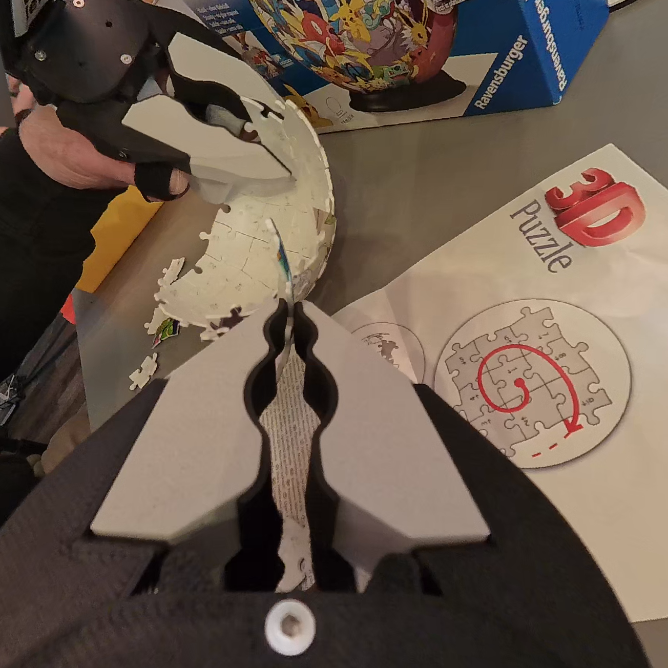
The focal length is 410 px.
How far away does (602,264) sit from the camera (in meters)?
0.161

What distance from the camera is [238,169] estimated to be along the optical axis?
227 millimetres

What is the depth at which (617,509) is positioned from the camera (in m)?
0.129

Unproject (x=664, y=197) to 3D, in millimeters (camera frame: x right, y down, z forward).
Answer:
(113, -47, 160)

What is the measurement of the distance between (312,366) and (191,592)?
6.1cm

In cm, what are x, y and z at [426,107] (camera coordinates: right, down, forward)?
(4.9, -12.6, 24.3)

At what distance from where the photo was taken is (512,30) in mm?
179

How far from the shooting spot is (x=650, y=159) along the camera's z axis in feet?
0.553

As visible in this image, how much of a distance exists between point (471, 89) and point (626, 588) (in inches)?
8.37

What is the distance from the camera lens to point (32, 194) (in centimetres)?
27.4

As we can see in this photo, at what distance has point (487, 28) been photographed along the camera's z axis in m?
0.183

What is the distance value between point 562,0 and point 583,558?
209 mm

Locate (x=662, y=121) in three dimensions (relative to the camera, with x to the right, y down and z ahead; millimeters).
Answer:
(120, -78, 172)

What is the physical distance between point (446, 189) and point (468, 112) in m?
0.046

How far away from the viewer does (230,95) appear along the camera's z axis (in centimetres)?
23.4

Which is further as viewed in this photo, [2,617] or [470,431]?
[470,431]

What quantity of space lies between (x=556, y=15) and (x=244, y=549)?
0.883 ft

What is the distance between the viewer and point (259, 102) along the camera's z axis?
232 millimetres
